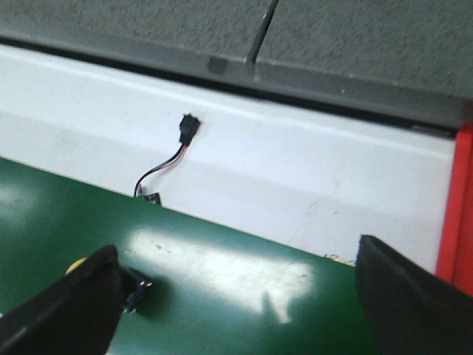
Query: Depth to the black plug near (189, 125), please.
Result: 44.7 centimetres
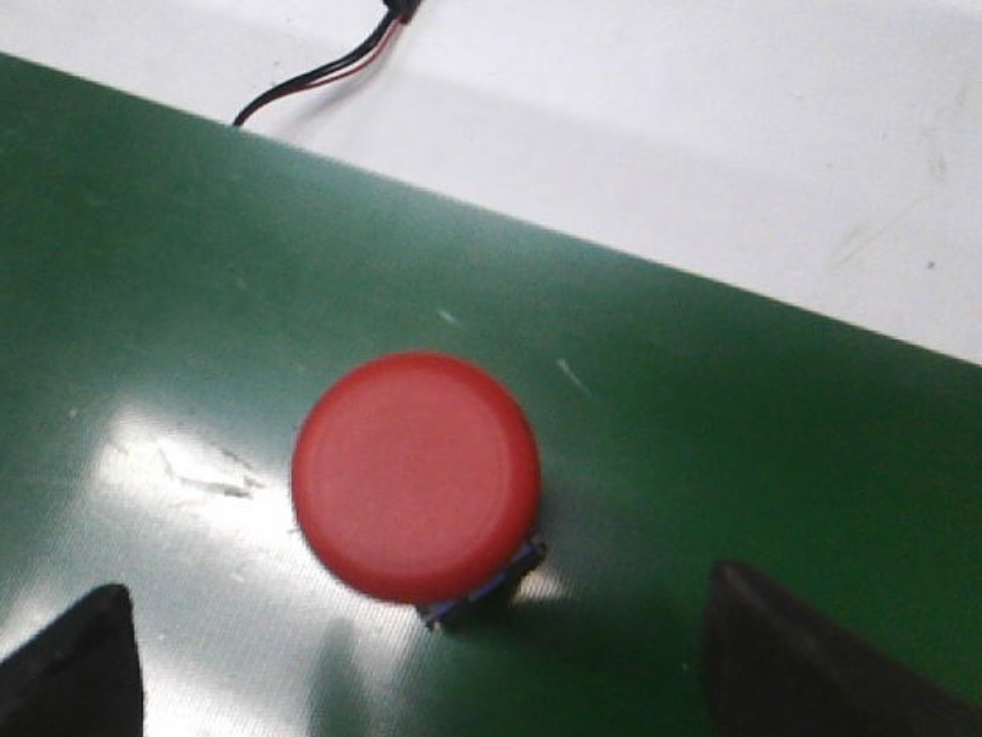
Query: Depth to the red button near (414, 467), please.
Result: 11.6 centimetres
